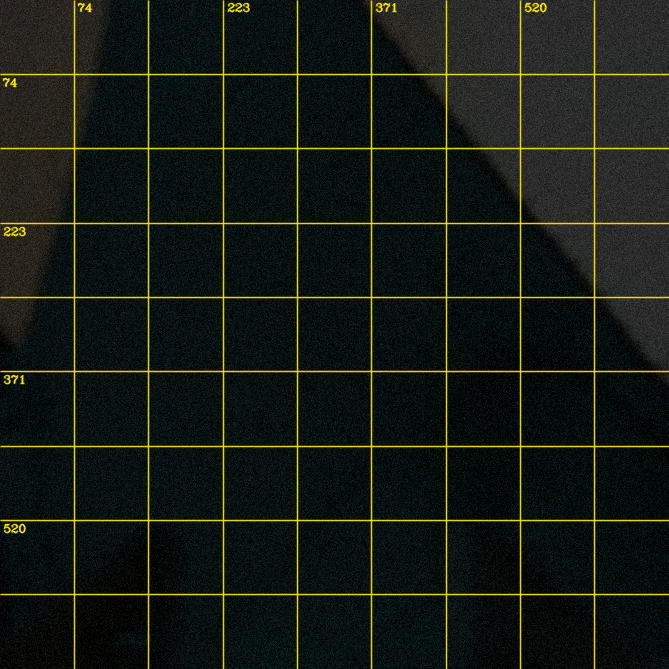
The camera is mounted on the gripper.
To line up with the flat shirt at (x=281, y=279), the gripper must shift left.
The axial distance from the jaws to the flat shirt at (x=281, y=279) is 5.3 inches.
